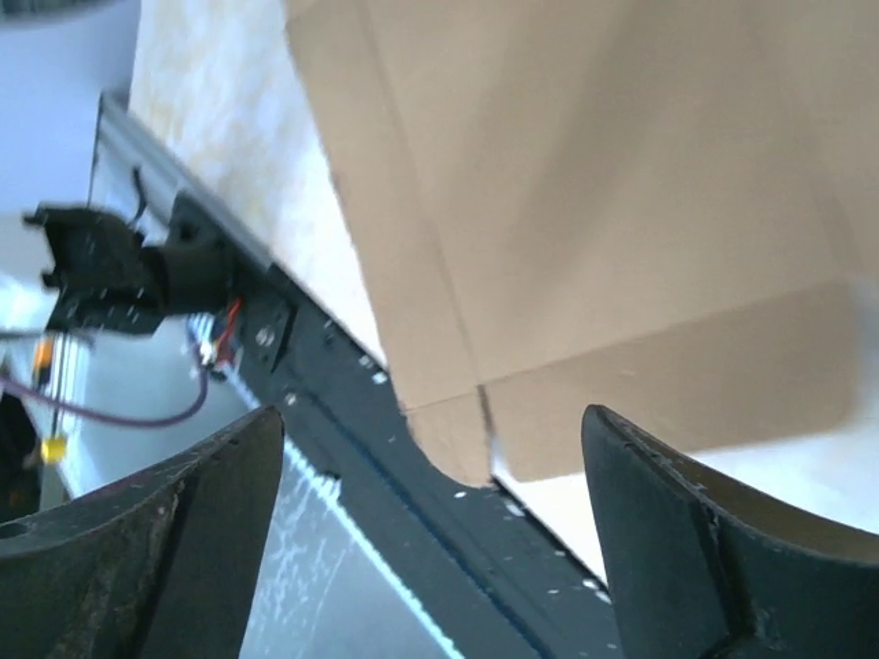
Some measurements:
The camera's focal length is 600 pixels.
the paper box at (x=620, y=207) horizontal side vs hand = Right
the paper box at (x=620, y=207) approach depth from fingertips = 6 in
